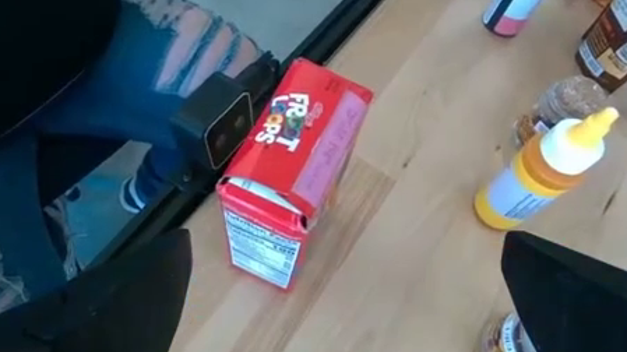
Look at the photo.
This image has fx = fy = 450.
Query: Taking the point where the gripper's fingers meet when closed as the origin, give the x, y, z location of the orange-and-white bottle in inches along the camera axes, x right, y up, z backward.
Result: 4.7, 0.9, -5.2
